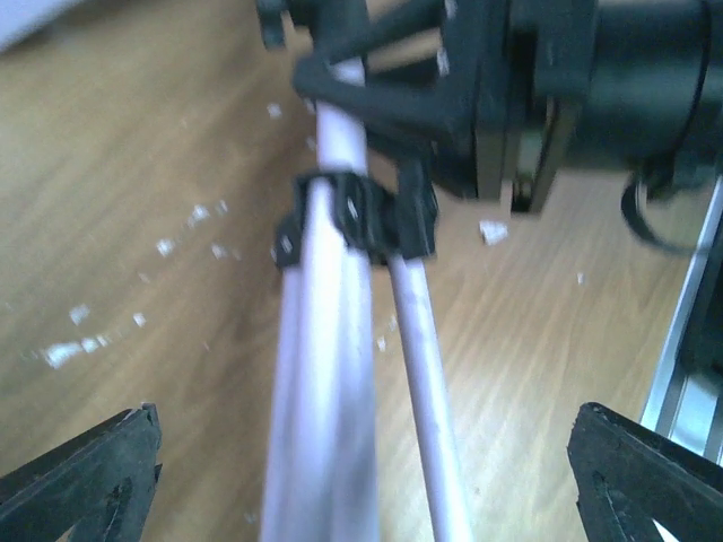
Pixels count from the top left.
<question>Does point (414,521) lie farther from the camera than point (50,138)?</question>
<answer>No</answer>
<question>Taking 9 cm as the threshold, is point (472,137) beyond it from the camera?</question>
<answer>Yes</answer>
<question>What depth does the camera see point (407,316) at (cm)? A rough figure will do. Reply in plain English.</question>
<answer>Estimated at 15 cm.</answer>
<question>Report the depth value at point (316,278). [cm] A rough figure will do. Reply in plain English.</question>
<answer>Its depth is about 13 cm.</answer>
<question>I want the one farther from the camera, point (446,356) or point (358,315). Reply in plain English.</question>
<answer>Looks like point (446,356).</answer>
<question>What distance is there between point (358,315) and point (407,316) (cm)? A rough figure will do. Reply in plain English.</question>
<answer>~2 cm</answer>
